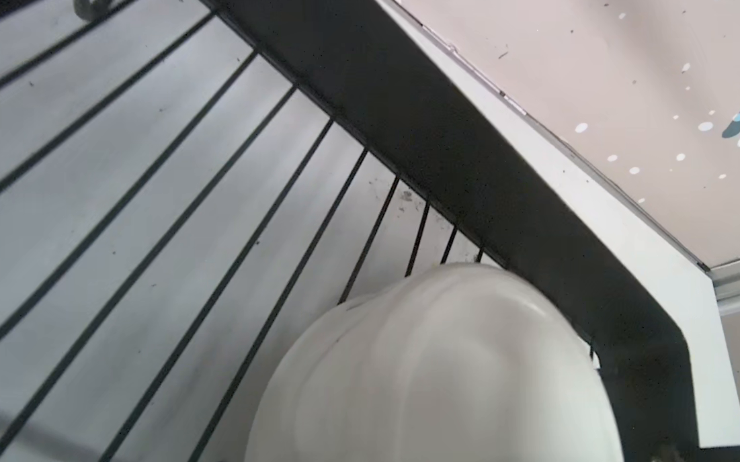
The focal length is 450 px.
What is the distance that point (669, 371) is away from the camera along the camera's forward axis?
203 millimetres

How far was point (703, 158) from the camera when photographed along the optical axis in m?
0.365

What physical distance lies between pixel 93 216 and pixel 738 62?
1.310 feet

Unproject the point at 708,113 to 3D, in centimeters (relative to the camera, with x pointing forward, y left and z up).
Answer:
(33.1, -28.1, 9.2)

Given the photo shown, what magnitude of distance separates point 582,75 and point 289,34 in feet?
0.837

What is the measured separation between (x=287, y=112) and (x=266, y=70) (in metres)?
0.022

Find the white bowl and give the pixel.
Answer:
[436, 385]

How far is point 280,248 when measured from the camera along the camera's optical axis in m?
0.174

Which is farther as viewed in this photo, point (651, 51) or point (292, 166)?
point (651, 51)

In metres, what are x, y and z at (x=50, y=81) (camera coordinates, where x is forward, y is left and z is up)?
(0.161, 0.097, 0.044)

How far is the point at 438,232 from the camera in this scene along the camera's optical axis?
0.207 metres

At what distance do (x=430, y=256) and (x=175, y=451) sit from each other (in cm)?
11.2

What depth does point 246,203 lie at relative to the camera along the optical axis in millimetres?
173

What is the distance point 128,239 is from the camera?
0.153 meters

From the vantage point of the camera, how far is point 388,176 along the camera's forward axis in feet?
0.671

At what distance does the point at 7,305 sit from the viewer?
0.135m

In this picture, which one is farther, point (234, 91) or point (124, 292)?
point (234, 91)

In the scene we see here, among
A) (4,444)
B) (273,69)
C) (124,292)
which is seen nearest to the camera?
(4,444)
